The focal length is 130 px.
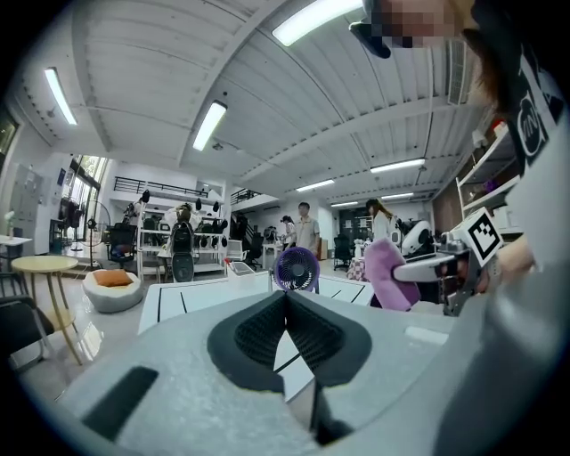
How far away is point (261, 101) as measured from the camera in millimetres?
1557

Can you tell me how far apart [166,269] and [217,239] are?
4.450ft

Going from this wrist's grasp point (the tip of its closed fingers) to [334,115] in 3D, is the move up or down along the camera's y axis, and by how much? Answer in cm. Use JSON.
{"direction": "up", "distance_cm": 182.8}

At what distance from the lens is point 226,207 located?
361.0 cm

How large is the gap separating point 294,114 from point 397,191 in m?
4.775

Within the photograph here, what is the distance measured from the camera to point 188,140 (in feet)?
7.051

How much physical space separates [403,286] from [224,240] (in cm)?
341.3

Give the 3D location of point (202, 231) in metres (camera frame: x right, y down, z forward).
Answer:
(-1.944, 0.162, 2.863)

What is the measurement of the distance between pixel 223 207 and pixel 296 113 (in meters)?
2.918

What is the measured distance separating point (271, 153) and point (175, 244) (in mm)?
2646

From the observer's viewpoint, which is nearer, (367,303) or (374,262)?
(374,262)

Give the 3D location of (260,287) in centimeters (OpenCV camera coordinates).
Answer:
(-11.0, 28.0, 55.8)

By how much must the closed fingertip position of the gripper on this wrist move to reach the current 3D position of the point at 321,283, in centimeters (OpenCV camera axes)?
(16.6, 23.7, 50.2)

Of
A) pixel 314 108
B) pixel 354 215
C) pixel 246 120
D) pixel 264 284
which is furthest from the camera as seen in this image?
pixel 354 215

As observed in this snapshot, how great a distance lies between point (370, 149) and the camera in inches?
97.05

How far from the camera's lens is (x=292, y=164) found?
340.2cm

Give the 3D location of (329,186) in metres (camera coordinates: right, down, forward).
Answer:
(1.592, -1.376, 4.664)

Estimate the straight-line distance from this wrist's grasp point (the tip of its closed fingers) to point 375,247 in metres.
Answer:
0.180

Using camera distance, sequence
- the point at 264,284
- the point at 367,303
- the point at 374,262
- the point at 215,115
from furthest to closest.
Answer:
the point at 215,115
the point at 264,284
the point at 367,303
the point at 374,262

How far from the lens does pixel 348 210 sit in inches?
214.23

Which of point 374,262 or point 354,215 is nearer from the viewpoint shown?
point 374,262

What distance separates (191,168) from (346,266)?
5355 mm

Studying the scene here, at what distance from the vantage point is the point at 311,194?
5417mm

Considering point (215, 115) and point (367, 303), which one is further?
point (215, 115)

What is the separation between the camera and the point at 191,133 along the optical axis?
6.275 ft

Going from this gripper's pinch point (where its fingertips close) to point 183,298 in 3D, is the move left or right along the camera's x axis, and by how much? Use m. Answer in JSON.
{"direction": "left", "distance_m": 0.358}

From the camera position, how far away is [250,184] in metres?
4.368
